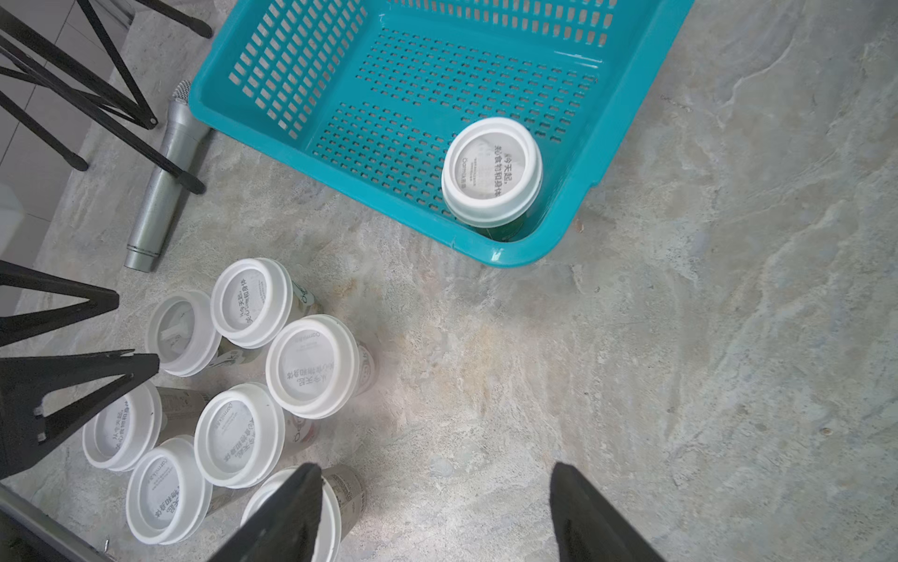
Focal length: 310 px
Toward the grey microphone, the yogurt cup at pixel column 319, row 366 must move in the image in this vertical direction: up.
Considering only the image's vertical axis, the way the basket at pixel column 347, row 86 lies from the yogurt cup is up.
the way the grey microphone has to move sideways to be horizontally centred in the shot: right.
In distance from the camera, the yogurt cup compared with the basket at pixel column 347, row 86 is closer.
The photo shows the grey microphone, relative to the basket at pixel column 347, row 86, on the left.
